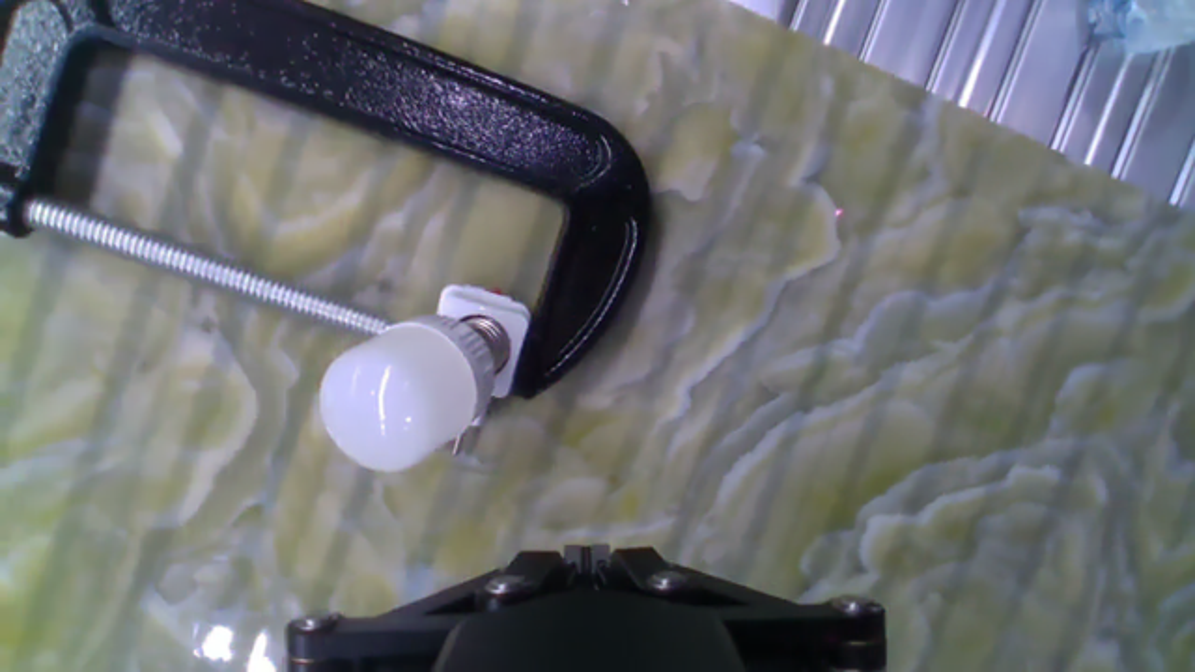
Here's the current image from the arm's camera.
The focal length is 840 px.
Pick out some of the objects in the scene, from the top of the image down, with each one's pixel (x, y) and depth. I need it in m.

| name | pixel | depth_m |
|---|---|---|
| ridged metal tray | [1033, 68] | 0.439 |
| black metal C-clamp | [376, 81] | 0.378 |
| white light bulb | [411, 389] | 0.296 |

